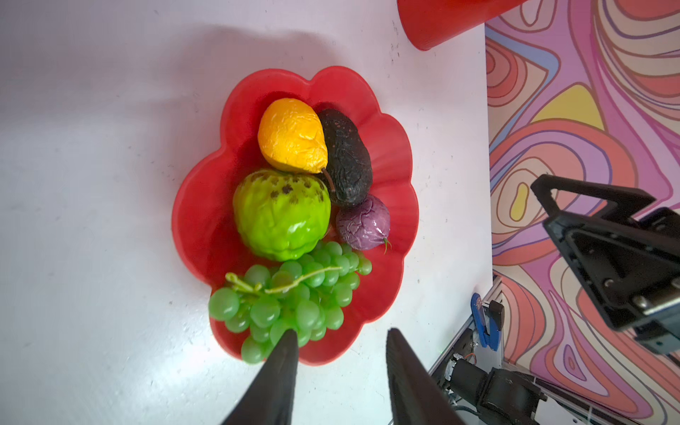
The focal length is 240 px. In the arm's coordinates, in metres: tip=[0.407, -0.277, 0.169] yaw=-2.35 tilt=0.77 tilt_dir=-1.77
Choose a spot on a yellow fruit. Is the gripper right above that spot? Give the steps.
Yellow fruit: at (294, 149)
Going straight down, the gripper lands at: (255, 279)
Error right in the picture ≈ 0.032 m
Error up in the picture ≈ 0.087 m
Picture right, in the arm's axes = (cos(yaw), sin(yaw)) = (cos(-2.35), sin(-2.35)) = (-0.703, -0.711)
Picture up, in the arm's axes = (-sin(yaw), cos(yaw)) = (0.711, -0.703)
Move = error right × picture right + error up × picture up = 0.032 × (-0.703, -0.711) + 0.087 × (0.711, -0.703) = (0.039, -0.084) m
Goal = tip + move = (0.407, -0.277) + (0.039, -0.084) = (0.446, -0.361) m
Distance to move = √(0.039² + (-0.084)²) = 0.093 m
Lined up (within 0.02 m)? 0.093 ≥ 0.02, so no
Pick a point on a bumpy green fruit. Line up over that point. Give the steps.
Bumpy green fruit: at (282, 202)
Going straight down, the gripper lands at: (255, 279)
Error right in the picture ≈ 0.017 m
Error up in the picture ≈ 0.050 m
Picture right, in the arm's axes = (cos(yaw), sin(yaw)) = (cos(-2.35), sin(-2.35)) = (-0.703, -0.711)
Picture up, in the arm's axes = (-sin(yaw), cos(yaw)) = (0.711, -0.703)
Move = error right × picture right + error up × picture up = 0.017 × (-0.703, -0.711) + 0.050 × (0.711, -0.703) = (0.024, -0.047) m
Goal = tip + move = (0.407, -0.277) + (0.024, -0.047) = (0.431, -0.324) m
Distance to move = √(0.024² + (-0.047)²) = 0.053 m
Lined up already (within 0.02 m)? 0.053 ≥ 0.02, so no
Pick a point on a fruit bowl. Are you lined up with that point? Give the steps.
Fruit bowl: at (213, 251)
Going straight down, the gripper lands at: (255, 279)
Error right in the picture ≈ -0.020 m
Error up in the picture ≈ 0.016 m
Picture right, in the arm's axes = (cos(yaw), sin(yaw)) = (cos(-2.35), sin(-2.35)) = (-0.703, -0.711)
Picture up, in the arm's axes = (-sin(yaw), cos(yaw)) = (0.711, -0.703)
Move = error right × picture right + error up × picture up = -0.020 × (-0.703, -0.711) + 0.016 × (0.711, -0.703) = (0.025, 0.003) m
Goal = tip + move = (0.407, -0.277) + (0.025, 0.003) = (0.432, -0.274) m
Distance to move = √(0.025² + 0.003²) = 0.025 m
Lined up (within 0.02 m)? 0.025 ≥ 0.02, so no
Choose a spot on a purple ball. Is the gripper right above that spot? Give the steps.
Purple ball: at (362, 222)
Going straight down, the gripper lands at: (255, 279)
Error right in the picture ≈ 0.115 m
Error up in the picture ≈ 0.027 m
Picture right, in the arm's axes = (cos(yaw), sin(yaw)) = (cos(-2.35), sin(-2.35)) = (-0.703, -0.711)
Picture up, in the arm's axes = (-sin(yaw), cos(yaw)) = (0.711, -0.703)
Move = error right × picture right + error up × picture up = 0.115 × (-0.703, -0.711) + 0.027 × (0.711, -0.703) = (-0.062, -0.101) m
Goal = tip + move = (0.407, -0.277) + (-0.062, -0.101) = (0.345, -0.378) m
Distance to move = √((-0.062)² + (-0.101)²) = 0.119 m
Lined up (within 0.02 m)? 0.119 ≥ 0.02, so no
